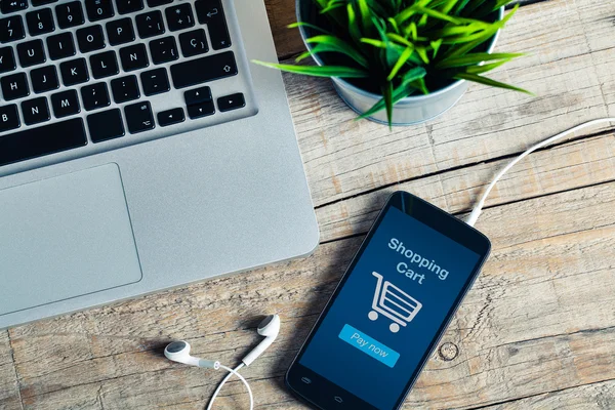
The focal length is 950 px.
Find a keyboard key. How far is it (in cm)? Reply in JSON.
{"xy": [203, 70], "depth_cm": 59.8}
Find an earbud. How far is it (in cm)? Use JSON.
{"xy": [185, 356], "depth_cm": 61.8}
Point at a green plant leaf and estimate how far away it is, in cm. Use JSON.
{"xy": [318, 70], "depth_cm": 51.6}
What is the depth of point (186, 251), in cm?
60.2
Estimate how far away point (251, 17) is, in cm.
61.3
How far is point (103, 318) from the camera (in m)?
0.638
